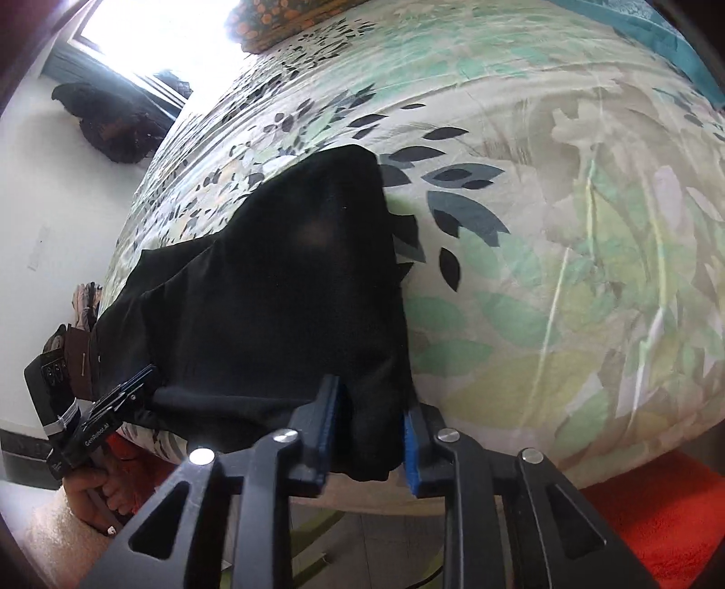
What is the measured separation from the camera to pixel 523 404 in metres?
0.103

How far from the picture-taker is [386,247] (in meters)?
0.139

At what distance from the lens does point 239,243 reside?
0.168m

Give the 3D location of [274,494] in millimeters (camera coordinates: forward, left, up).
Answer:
(54, 22, -44)

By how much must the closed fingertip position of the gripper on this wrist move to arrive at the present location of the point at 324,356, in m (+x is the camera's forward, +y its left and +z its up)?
(0.011, 0.023, 0.013)

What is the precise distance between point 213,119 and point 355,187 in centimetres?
66.4

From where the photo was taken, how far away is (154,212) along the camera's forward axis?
0.459 m

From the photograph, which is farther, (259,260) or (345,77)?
(345,77)

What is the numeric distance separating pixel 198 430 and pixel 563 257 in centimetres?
27.1

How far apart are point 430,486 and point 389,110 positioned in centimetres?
26.9

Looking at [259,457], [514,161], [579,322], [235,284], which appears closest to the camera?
[259,457]

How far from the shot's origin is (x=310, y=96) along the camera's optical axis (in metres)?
0.295

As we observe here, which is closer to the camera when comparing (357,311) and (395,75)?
(357,311)

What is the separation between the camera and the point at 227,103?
50.2cm

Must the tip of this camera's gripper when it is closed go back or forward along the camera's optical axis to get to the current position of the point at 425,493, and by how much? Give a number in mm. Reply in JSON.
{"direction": "back", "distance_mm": 63}

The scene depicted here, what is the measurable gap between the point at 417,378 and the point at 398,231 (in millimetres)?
84

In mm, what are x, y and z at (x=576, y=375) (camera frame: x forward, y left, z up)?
(93, -92, -28)

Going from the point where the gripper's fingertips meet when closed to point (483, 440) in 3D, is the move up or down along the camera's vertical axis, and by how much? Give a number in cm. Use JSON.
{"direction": "down", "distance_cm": 2.1}

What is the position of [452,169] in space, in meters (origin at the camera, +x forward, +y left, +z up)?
(0.153, -0.054, 0.089)

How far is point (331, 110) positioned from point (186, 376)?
0.307 m

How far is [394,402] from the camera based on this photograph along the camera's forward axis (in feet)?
0.360

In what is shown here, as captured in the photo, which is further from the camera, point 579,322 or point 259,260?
point 259,260

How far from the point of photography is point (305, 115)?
27.4 cm

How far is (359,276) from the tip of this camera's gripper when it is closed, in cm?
5.3

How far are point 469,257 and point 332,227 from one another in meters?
0.072

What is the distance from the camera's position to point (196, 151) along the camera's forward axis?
1.463 ft

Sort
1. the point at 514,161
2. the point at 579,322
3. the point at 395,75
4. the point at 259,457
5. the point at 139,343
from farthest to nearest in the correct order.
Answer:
1. the point at 139,343
2. the point at 395,75
3. the point at 514,161
4. the point at 579,322
5. the point at 259,457
